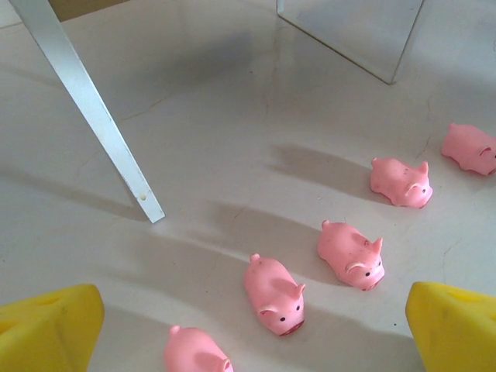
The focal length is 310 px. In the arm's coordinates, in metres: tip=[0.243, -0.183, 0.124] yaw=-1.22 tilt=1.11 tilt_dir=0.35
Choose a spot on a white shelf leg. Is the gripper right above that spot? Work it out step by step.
White shelf leg: pixel (39, 17)
Going straight down, the gripper lands at: (257, 358)
Gap right in the image ≈ -0.081 m
Gap up in the image ≈ 0.095 m
Image right, in the arm's axes = (cos(yaw), sin(yaw)) = (cos(-1.22), sin(-1.22)) = (0.344, -0.939)
Image up, in the arm's axes = (-sin(yaw), cos(yaw)) = (0.939, 0.344)
Move = gap right · image right + gap up · image up = -0.081 · (0.344, -0.939) + 0.095 · (0.939, 0.344) = (0.061, 0.109) m
New position = tip + move = (0.243, -0.183) + (0.061, 0.109) = (0.304, -0.074) m
Distance to move = √(0.061² + 0.109²) = 0.125 m
Lined up (within 0.02 m)? 0.125 ≥ 0.02, so no
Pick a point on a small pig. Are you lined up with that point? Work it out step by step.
Small pig: pixel (276, 296)
Going straight down, the gripper lands at: (257, 358)
Gap right in the image ≈ 0.012 m
Gap up in the image ≈ 0.029 m
Image right, in the arm's axes = (cos(yaw), sin(yaw)) = (cos(-1.22), sin(-1.22)) = (0.344, -0.939)
Image up, in the arm's axes = (-sin(yaw), cos(yaw)) = (0.939, 0.344)
Move = gap right · image right + gap up · image up = 0.012 · (0.344, -0.939) + 0.029 · (0.939, 0.344) = (0.031, -0.001) m
New position = tip + move = (0.243, -0.183) + (0.031, -0.001) = (0.274, -0.184) m
Distance to move = √(0.031² + (-0.001)²) = 0.031 m
Lined up (within 0.02 m)? 0.031 ≥ 0.02, so no
